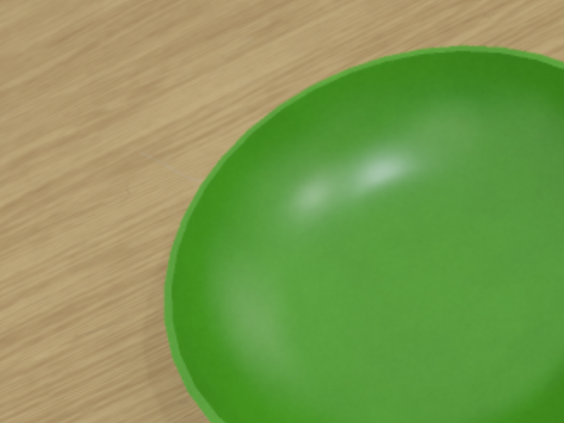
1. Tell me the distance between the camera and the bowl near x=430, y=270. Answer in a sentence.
The photo places the bowl near x=430, y=270 at a depth of 300 mm.
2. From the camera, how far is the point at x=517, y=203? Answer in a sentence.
The photo places the point at x=517, y=203 at a depth of 302 mm.
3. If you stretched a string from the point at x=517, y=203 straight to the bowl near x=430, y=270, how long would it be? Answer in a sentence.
In the real scene, the point at x=517, y=203 and the bowl near x=430, y=270 are separated by 42 mm, point to point.
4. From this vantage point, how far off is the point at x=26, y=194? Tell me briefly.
The depth at the point at x=26, y=194 is 416 mm.
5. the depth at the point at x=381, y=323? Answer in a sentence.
The distance between the lens and the point at x=381, y=323 is 293 mm.
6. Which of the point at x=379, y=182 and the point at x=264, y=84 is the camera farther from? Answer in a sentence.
Comparing the point at x=264, y=84 and the point at x=379, y=182, the more distant object is the point at x=264, y=84.
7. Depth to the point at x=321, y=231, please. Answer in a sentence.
From where the picture was taken, the point at x=321, y=231 is about 323 mm away.
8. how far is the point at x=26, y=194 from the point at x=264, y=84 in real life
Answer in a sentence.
The point at x=264, y=84 and the point at x=26, y=194 sit about 132 mm from each other.
